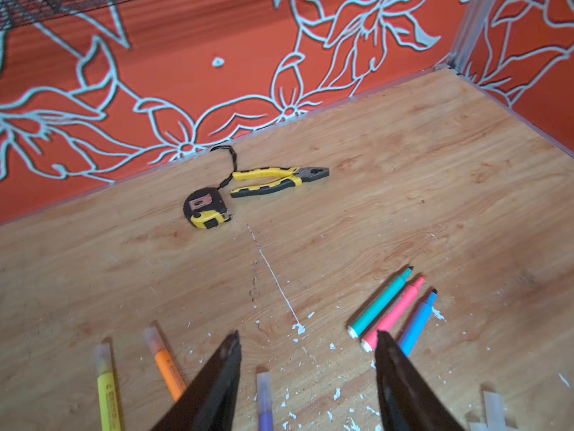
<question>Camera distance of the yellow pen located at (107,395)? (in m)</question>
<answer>0.302 m</answer>
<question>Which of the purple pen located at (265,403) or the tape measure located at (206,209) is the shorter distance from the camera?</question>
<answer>The purple pen</answer>
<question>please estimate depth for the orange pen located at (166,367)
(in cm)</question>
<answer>30.7 cm</answer>
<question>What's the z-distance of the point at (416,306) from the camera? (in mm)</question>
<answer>310 mm</answer>
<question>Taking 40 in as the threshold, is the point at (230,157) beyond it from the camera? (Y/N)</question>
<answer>N</answer>
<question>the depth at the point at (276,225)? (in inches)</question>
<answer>15.7 in</answer>
